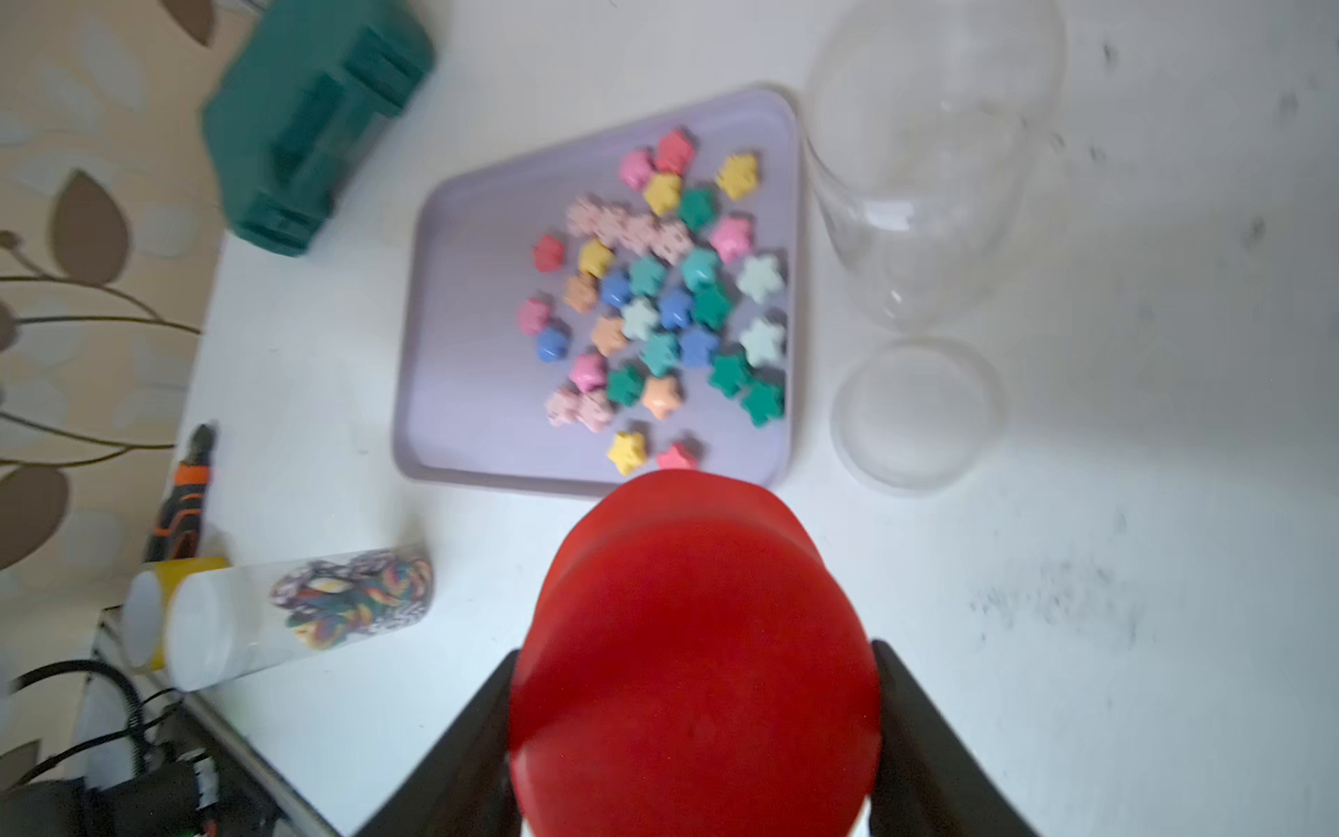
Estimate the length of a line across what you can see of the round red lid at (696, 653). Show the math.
Real size: about 5.8 cm
Edge pixels: (521, 653), (872, 653)
Size in the image = 872 - 521 = 351 px
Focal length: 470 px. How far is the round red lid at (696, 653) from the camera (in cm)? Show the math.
Depth = focal length * real size / size in the image = 470 * 5.8 / 351 = 7.8 cm
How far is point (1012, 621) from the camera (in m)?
0.20
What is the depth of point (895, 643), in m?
0.21
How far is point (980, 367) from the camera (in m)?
0.21
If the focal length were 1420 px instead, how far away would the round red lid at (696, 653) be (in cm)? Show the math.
Depth = focal length * real size / size in the image = 1420 * 5.8 / 351 = 23.5 cm
